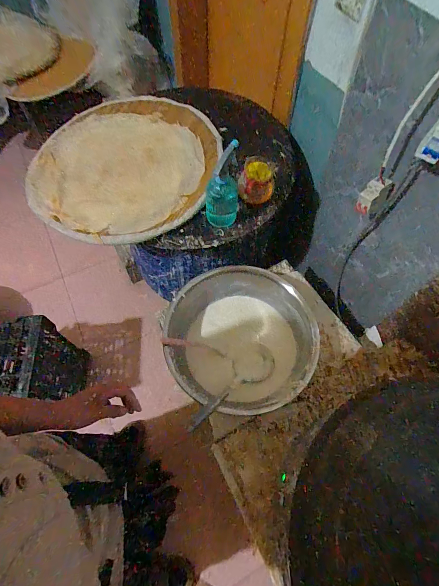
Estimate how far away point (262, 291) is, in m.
0.805
